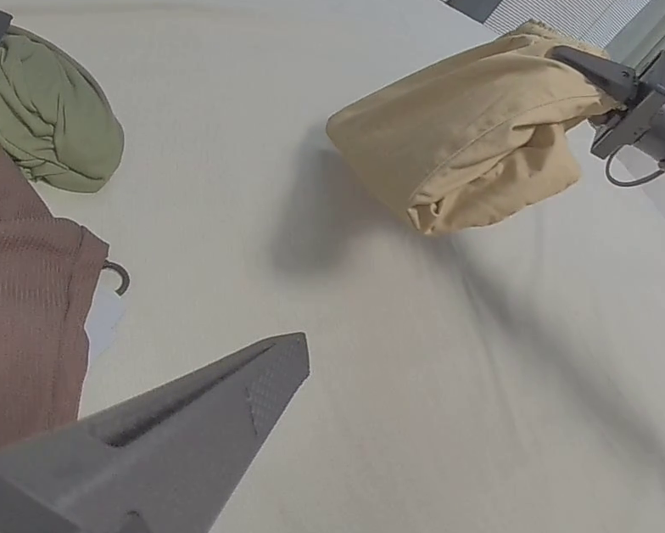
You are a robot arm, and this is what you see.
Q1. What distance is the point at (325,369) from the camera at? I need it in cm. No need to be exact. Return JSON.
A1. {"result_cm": 35}

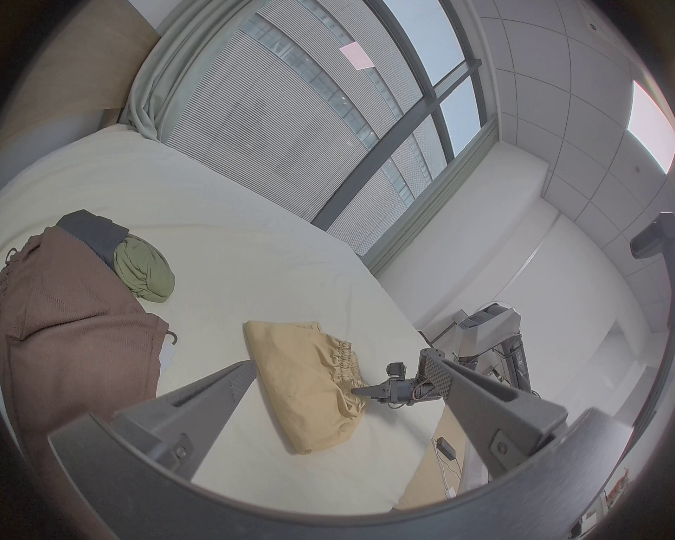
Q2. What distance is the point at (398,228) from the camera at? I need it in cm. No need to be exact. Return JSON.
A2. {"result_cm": 192}

